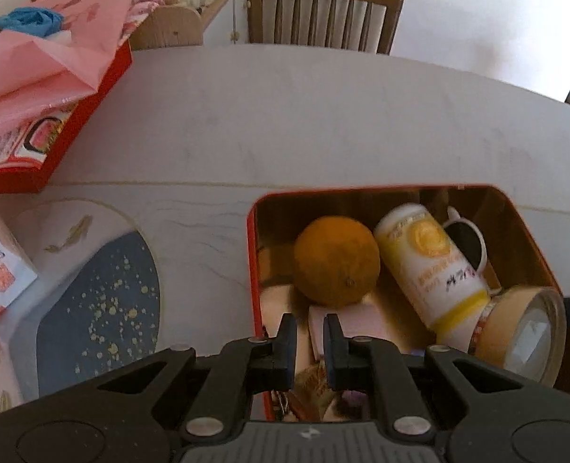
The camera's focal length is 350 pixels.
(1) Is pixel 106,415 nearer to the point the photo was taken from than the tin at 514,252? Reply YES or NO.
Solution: YES.
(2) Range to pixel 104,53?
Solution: 0.229 m.
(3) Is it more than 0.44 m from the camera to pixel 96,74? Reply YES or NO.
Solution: NO.
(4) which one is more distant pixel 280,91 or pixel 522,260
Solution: Pixel 280,91.
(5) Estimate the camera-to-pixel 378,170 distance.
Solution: 0.319 m.
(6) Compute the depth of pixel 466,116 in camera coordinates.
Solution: 0.393 m.
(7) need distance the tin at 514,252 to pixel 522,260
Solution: 0.010 m.
